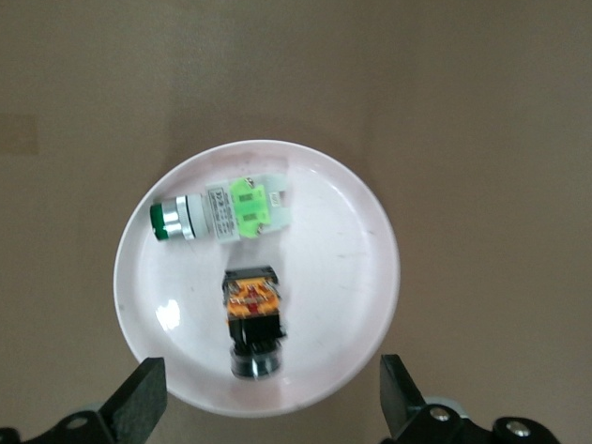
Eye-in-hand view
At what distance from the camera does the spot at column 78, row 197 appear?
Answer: 22.4 cm.
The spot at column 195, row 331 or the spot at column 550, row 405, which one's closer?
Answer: Looks like the spot at column 195, row 331.
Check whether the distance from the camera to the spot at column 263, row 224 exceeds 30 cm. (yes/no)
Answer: No
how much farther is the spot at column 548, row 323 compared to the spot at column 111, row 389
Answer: About 6.2 cm further away.
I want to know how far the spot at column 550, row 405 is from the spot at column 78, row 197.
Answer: Around 41.2 cm.
